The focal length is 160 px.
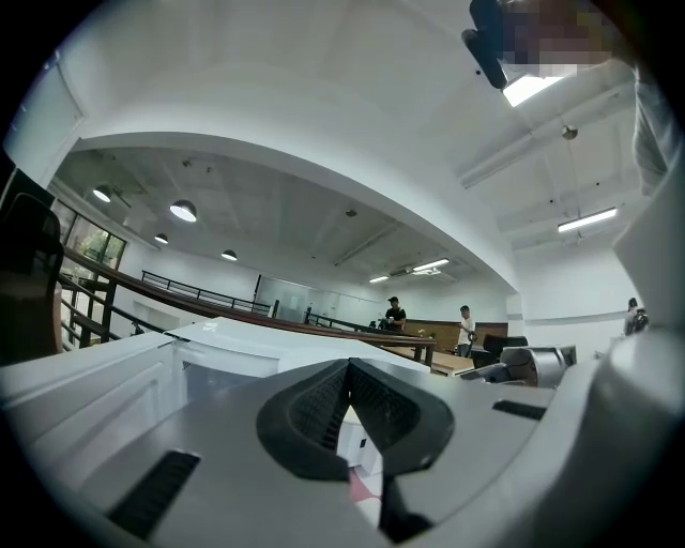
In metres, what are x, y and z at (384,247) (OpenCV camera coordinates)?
(1.148, -0.855, 4.553)

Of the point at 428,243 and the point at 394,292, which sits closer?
the point at 428,243

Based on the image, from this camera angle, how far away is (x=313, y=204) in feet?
10.989

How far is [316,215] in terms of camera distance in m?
3.706

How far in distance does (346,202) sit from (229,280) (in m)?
4.634

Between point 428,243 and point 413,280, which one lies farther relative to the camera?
point 413,280

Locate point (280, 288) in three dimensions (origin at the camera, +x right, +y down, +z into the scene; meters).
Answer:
(-2.275, 0.398, 5.505)

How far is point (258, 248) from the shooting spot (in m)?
5.223

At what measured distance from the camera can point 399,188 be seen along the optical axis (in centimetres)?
141.3

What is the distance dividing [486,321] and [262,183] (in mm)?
6317

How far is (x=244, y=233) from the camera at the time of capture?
199.75 inches

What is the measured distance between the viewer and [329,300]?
575.1 cm

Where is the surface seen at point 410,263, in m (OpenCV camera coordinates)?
(2.180, -0.449, 5.157)

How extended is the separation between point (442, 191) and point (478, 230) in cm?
96.1

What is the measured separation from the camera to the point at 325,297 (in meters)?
5.862

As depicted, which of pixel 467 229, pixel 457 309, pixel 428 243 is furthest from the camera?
pixel 457 309

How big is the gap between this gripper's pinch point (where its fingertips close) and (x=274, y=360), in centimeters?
14.7

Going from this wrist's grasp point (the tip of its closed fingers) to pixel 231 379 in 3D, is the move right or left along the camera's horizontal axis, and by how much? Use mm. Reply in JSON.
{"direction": "left", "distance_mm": 177}

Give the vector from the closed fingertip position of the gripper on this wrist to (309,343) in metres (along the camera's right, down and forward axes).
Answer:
(-0.086, 0.093, 0.230)

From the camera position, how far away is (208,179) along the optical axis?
258.6cm

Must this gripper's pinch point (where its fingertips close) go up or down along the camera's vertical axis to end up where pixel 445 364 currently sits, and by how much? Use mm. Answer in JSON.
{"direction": "down", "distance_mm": 843}

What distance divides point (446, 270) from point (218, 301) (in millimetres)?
7580

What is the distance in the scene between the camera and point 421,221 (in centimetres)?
149.8

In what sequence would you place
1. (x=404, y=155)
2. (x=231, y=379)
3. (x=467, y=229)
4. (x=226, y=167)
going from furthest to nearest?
(x=226, y=167) → (x=467, y=229) → (x=404, y=155) → (x=231, y=379)

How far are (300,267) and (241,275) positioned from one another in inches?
82.58

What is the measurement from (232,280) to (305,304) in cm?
269.9
